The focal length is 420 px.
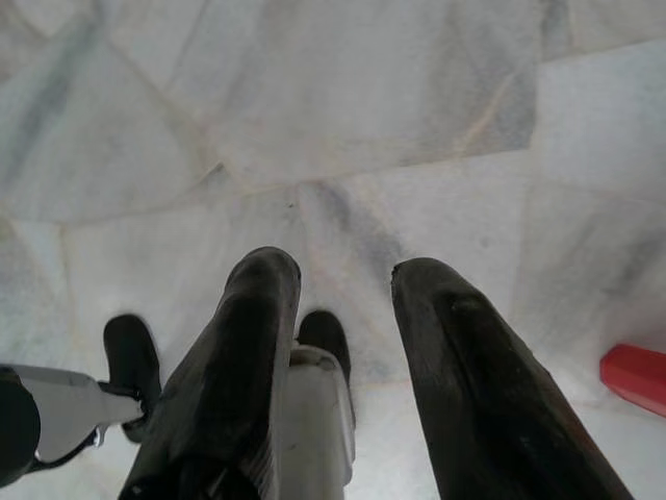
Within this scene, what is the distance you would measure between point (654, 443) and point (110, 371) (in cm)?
81.4

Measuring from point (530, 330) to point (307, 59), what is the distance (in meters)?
0.535

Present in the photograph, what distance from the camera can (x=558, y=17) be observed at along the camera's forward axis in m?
0.626

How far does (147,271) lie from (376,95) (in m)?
0.450

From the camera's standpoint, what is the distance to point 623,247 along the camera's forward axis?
2.024 ft

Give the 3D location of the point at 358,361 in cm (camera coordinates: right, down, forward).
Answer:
(4.2, 17.8, 63.4)

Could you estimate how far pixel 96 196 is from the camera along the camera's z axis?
0.668 meters

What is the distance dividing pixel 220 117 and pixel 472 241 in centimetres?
43.5

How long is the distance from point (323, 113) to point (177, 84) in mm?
238

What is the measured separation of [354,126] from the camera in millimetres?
642

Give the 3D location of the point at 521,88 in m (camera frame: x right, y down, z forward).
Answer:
(0.289, -0.236, 0.627)

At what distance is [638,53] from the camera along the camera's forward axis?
619 mm

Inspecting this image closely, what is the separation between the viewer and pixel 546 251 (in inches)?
24.50

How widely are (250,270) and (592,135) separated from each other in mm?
692

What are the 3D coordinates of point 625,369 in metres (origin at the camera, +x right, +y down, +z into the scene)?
(0.408, 0.172, 0.571)

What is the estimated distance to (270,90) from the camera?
65.3cm

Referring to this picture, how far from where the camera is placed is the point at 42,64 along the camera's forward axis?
680 millimetres

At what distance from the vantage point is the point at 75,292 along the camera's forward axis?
0.666 metres
